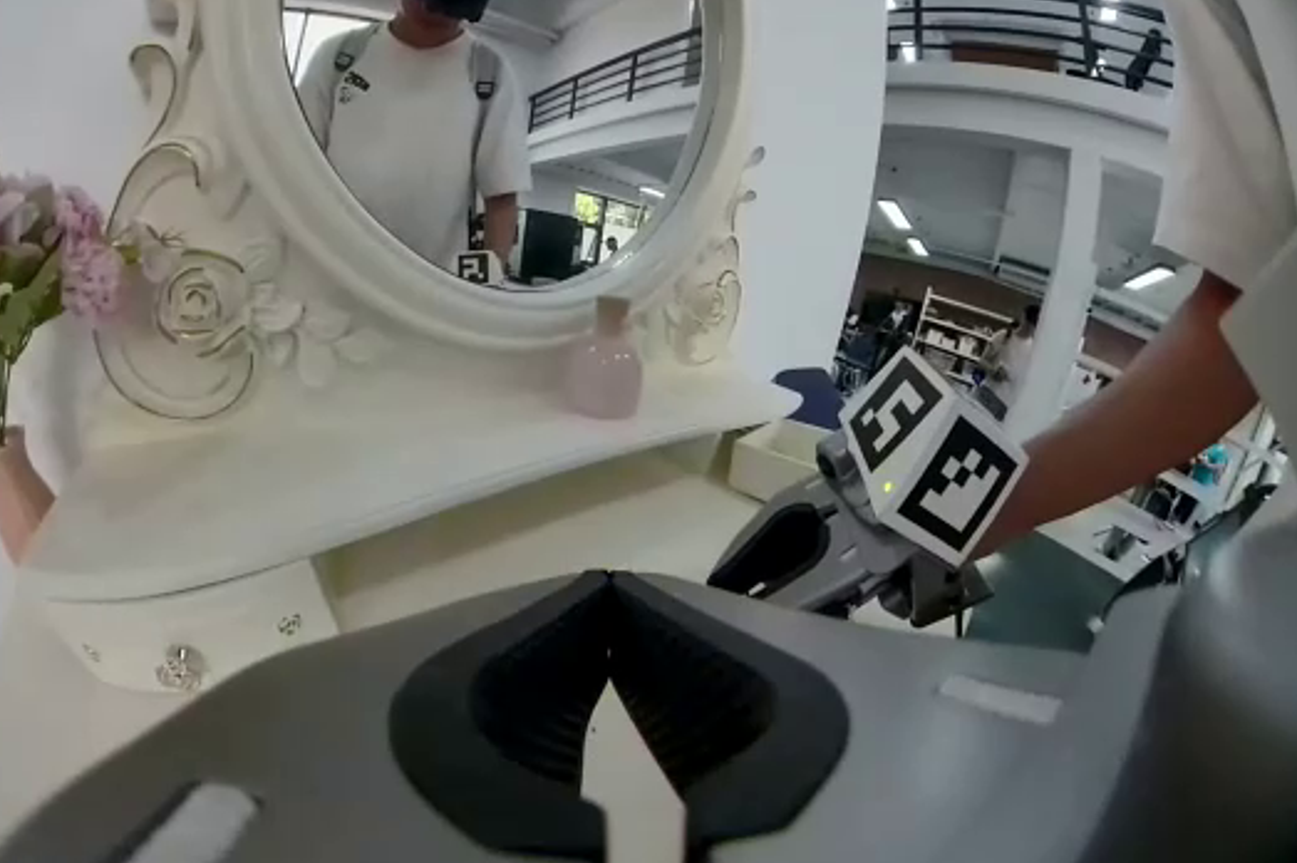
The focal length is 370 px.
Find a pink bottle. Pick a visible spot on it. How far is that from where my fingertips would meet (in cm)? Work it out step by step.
Where the fingertips would meet: at (630, 572), depth ≈ 11.0 cm
Pink bottle: at (601, 363), depth ≈ 32.3 cm
Forward = object depth - fingertip depth = 32.3 - 11.0 = 21.3 cm
Right of the fingertips ≈ -1.1 cm
Down from the fingertips ≈ -8.6 cm
Distance = √(forward² + right² + down²) = √(21.3² + (-1.1)² + (-8.6)²) = 23.0 cm
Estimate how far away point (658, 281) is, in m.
0.392
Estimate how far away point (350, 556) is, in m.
0.240
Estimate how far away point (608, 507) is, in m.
0.360
